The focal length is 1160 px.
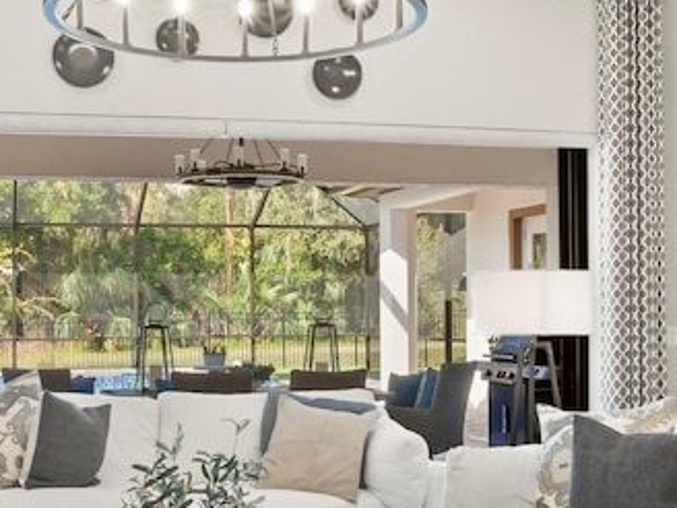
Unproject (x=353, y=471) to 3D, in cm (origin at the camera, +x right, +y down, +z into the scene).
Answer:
(7, 94, 499)

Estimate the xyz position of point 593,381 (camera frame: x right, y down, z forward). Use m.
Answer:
(1.46, 0.73, 6.77)

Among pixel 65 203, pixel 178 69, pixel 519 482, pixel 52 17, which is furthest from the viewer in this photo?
pixel 65 203

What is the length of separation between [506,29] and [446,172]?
3.66 meters

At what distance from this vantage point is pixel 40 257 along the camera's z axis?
36.4 feet

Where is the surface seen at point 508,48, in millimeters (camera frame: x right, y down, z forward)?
(944, -1144, 6547)

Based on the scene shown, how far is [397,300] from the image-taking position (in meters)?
13.0

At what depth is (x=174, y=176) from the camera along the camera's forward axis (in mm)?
9735

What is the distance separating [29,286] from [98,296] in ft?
2.18

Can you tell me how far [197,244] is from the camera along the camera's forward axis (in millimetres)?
11778

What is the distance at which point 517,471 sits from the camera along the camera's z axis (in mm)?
4398

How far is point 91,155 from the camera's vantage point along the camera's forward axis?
382 inches

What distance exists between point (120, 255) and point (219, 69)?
565 cm

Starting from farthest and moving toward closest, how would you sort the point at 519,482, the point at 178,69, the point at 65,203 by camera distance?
the point at 65,203 > the point at 178,69 > the point at 519,482

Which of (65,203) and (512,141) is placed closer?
(512,141)

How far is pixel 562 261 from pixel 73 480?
3866 millimetres

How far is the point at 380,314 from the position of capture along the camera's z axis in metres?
13.1

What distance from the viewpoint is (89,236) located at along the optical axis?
1130 centimetres

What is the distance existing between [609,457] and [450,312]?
9319mm

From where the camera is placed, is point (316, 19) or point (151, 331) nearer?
point (316, 19)

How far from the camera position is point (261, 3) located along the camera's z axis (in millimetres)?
6118

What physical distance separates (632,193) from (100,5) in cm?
312
